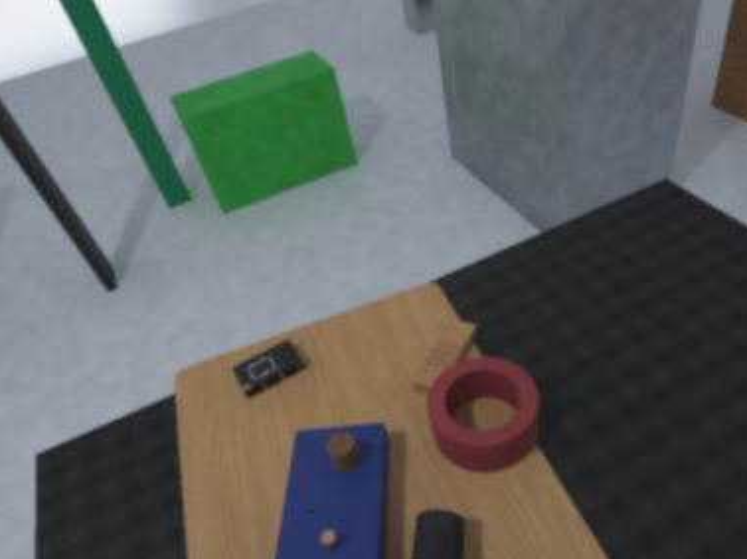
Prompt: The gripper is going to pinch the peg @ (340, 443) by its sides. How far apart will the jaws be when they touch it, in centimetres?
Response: roughly 3 cm

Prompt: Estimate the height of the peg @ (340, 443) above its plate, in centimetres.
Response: roughly 3 cm

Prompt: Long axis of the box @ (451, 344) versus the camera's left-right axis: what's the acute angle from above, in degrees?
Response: roughly 62°

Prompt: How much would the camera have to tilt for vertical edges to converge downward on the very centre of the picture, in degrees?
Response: roughly 51°

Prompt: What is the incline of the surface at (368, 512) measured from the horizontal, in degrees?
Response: roughly 1°

